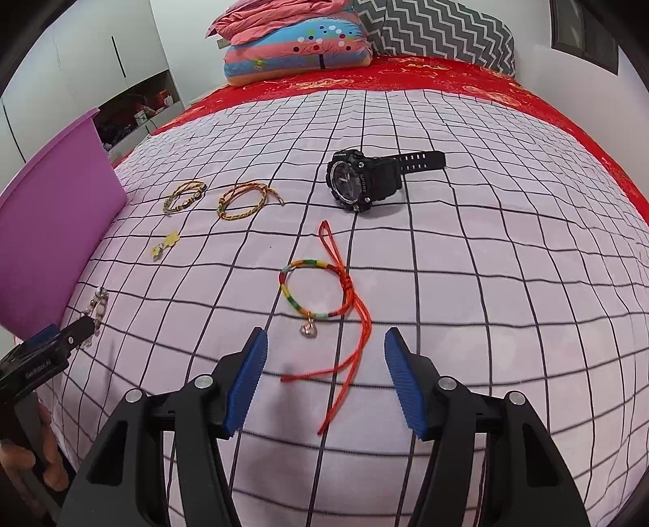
How far off is the small yellow charm @ (163, 245) from whoever took this picture? Roughly is fine.
229 millimetres

What's the depth to the spot at pixel (470, 340)? Roughly is fine.
132 millimetres

depth of the black watch @ (365, 181)
Roughly is fine.
184 millimetres

Nearer to camera: the spot at pixel (463, 377), or the spot at pixel (141, 159)?
The spot at pixel (463, 377)

distance camera the spot at pixel (198, 291)
Roughly is fine.
182 millimetres

How far from the camera would you say the spot at pixel (507, 158) is? Roughly is fine.
252 millimetres

